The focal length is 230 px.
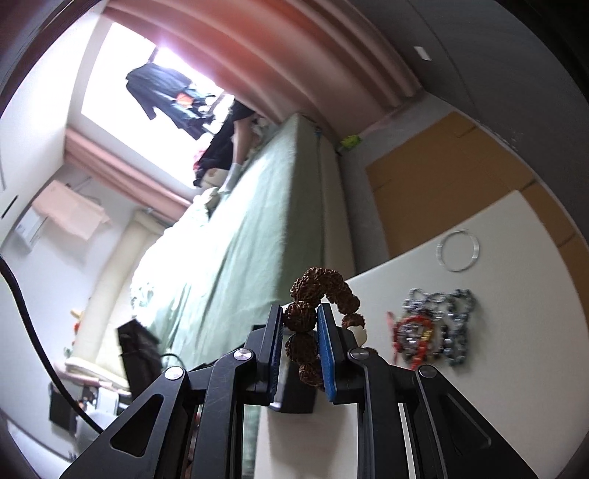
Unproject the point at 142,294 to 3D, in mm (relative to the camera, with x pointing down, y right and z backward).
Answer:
(222, -857, -1028)

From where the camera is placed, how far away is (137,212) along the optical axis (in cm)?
203.6

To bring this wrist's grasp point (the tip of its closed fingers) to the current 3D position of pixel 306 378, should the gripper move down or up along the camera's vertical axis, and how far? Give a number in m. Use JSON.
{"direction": "down", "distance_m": 0.032}

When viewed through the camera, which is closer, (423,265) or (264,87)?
(423,265)

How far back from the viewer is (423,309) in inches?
8.08

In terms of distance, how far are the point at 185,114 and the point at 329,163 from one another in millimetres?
1432

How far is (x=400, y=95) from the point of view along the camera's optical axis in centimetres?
109.6

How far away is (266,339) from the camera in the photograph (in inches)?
3.57

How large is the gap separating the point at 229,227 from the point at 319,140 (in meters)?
0.745

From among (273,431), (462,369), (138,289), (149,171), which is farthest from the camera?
(149,171)

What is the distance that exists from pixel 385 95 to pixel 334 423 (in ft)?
5.187

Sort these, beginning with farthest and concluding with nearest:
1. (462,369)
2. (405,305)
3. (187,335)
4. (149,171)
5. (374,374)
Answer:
(149,171), (187,335), (405,305), (462,369), (374,374)

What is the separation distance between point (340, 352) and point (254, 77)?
1.559 m

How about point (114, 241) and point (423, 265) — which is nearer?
point (423, 265)

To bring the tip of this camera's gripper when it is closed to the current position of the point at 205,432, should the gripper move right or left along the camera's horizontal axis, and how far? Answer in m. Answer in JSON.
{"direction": "left", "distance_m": 0.025}

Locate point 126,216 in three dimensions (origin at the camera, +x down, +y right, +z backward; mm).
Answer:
(-424, -1919, -1993)

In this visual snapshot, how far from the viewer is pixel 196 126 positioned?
1.779m

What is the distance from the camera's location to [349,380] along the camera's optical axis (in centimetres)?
6.8

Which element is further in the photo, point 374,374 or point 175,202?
point 175,202

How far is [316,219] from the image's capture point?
0.718 meters

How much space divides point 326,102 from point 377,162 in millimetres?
527

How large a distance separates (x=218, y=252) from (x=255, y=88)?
108.7cm

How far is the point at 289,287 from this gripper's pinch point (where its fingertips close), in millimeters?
361

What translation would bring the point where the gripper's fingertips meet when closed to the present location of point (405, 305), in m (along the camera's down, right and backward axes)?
(0.021, 0.119, -0.101)

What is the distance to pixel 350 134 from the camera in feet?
4.585

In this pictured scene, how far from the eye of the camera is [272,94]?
120.1 cm

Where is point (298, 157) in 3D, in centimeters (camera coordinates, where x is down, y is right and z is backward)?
(-39.2, 0.2, -87.0)
